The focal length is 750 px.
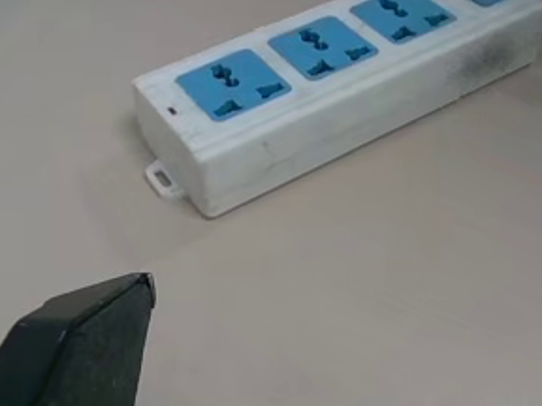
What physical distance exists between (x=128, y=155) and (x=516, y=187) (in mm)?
147

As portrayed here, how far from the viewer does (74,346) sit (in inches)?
3.00

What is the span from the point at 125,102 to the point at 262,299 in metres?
0.114

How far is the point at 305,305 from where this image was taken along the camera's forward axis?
238 mm

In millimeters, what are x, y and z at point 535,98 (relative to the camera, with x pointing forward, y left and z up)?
(305, -111, 44)

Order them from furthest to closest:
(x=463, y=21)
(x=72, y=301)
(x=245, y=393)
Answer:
(x=463, y=21), (x=245, y=393), (x=72, y=301)

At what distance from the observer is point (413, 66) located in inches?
10.79

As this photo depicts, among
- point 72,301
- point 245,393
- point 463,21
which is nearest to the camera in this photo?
point 72,301

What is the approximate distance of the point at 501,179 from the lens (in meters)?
0.274

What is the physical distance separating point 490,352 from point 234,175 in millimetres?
103

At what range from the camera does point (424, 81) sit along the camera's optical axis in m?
0.283

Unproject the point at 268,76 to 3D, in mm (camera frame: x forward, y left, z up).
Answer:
(270, 1, 45)

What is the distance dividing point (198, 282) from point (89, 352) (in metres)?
0.167

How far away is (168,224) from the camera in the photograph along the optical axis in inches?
10.40

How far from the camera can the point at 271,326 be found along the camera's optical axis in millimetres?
234

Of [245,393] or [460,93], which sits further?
[460,93]

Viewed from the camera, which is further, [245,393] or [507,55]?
[507,55]

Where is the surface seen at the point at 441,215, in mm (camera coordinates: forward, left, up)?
(263, -61, -5)

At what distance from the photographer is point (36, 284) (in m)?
0.248

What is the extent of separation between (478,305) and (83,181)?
5.86 inches

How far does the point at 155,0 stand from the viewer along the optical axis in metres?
0.356

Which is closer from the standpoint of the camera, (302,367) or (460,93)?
(302,367)

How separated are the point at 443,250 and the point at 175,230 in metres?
0.093
